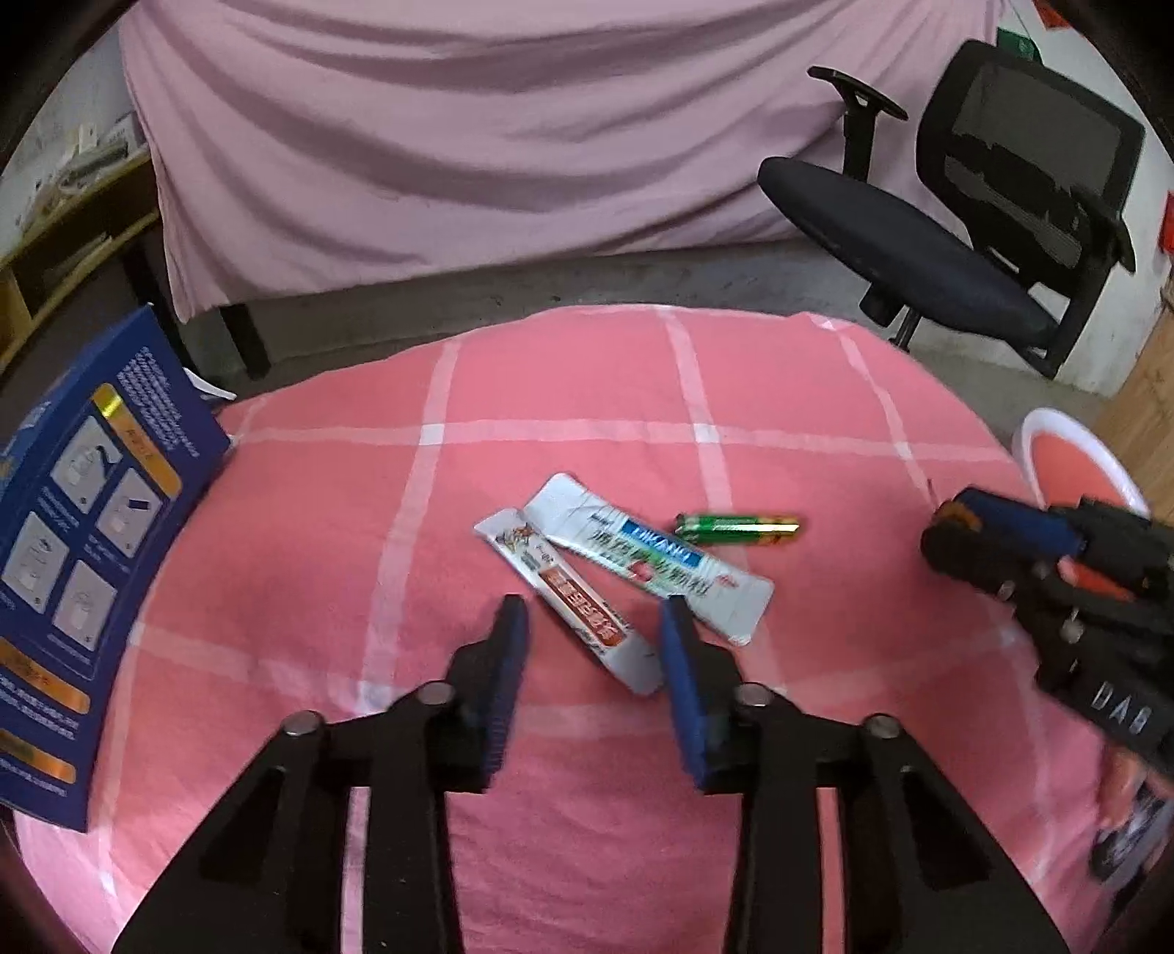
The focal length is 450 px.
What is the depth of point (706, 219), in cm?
74.6
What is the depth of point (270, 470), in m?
0.144
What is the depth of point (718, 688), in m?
0.080
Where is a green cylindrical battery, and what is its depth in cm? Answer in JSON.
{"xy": [738, 529], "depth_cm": 13.7}
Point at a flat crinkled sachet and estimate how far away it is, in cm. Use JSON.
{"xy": [569, 599], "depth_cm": 12.0}
